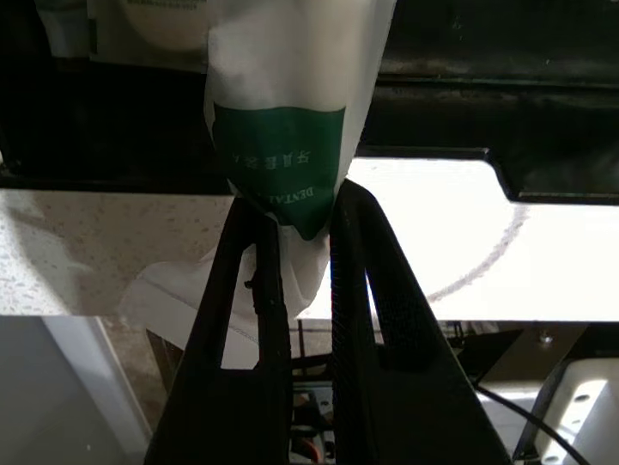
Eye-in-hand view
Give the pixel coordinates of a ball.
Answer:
I'd need a view that shows the ball, and this one doesn't.
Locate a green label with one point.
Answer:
(282, 148)
